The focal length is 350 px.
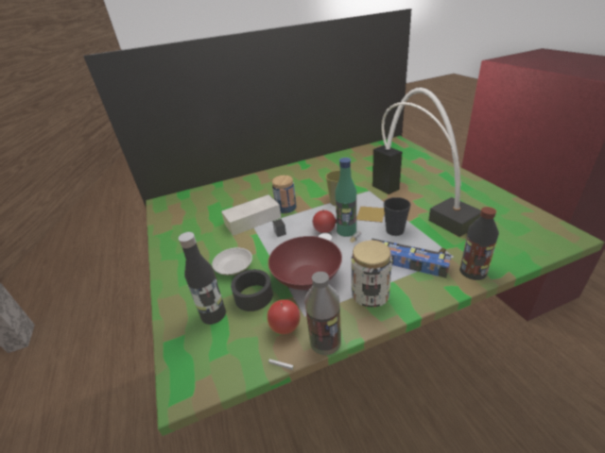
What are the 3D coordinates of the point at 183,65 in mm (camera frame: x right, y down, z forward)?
(-387, -525, 1140)

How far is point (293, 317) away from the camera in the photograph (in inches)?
28.79

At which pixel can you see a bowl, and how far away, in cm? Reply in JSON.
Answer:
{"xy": [232, 261], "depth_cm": 97.4}

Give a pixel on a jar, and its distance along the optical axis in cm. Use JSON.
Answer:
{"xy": [285, 193], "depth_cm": 110.9}

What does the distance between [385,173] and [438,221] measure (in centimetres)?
25.0

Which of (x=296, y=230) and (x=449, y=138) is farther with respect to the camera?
(x=296, y=230)

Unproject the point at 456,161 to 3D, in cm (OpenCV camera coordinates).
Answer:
(41.6, -17.5, 94.8)

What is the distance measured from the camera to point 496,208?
1.077 m

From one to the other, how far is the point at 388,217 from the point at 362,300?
28.8 cm

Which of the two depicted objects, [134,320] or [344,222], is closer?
[344,222]

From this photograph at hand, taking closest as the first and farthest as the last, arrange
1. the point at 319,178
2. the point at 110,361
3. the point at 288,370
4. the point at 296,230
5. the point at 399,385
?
the point at 288,370, the point at 296,230, the point at 319,178, the point at 399,385, the point at 110,361

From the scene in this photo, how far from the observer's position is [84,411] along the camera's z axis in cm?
165.6

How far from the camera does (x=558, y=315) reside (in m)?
1.857

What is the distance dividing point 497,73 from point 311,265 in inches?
53.02

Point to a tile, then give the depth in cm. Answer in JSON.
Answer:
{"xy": [371, 214], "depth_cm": 110.4}

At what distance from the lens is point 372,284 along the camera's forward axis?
75.2cm

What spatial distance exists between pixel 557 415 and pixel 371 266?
1.369 metres

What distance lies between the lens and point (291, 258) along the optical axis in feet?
3.080

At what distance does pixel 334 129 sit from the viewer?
1467mm

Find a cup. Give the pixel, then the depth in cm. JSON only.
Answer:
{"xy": [396, 217], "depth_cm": 96.1}

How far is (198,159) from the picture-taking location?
51.76 inches
